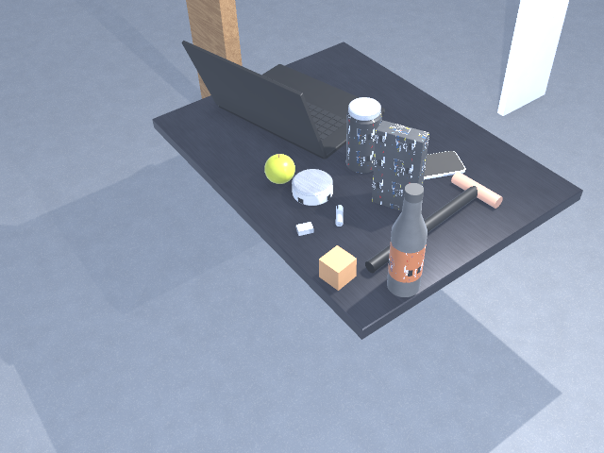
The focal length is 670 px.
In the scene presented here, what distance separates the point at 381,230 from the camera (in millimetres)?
1315

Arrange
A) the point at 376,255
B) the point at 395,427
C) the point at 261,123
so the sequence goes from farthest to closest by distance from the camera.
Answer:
1. the point at 395,427
2. the point at 261,123
3. the point at 376,255

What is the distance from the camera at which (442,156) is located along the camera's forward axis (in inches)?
57.63

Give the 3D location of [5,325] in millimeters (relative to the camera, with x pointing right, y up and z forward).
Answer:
(-911, -303, 2044)

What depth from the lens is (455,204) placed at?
1328mm

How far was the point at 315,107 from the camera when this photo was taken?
1607 millimetres

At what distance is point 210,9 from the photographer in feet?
7.629

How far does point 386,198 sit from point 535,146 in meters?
1.464

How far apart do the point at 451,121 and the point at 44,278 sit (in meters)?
1.402

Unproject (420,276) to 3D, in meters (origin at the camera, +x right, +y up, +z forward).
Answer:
(0.208, -0.087, 1.172)

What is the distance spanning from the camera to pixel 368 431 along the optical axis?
175.1 centimetres

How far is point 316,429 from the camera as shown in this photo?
1.759 m

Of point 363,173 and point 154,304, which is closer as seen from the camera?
point 363,173

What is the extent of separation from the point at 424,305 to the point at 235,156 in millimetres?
857

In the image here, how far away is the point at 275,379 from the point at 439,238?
0.786 metres

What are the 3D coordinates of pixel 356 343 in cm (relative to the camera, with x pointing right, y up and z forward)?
(15.9, -34.4, 195.2)

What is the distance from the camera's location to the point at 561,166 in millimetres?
2499

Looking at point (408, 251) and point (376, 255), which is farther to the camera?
point (376, 255)

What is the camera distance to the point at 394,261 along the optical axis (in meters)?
1.142

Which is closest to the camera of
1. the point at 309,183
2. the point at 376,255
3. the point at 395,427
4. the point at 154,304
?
the point at 376,255

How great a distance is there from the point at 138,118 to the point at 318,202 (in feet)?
5.483

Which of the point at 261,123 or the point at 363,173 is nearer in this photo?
the point at 363,173

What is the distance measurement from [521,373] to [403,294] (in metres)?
0.853
